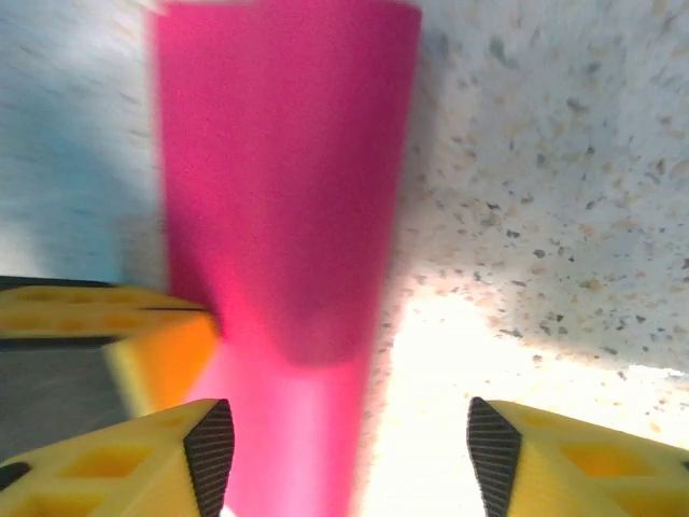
The point at (646, 283) has a depth from the camera of 9.5 cm.
Between the point at (646, 283) and the point at (290, 185), the distance is 9.1 cm.
The point at (631, 369) has a depth from the camera of 10.2 cm.
As the crow flies, the point at (36, 73) to the point at (591, 373) is 19.7 cm.
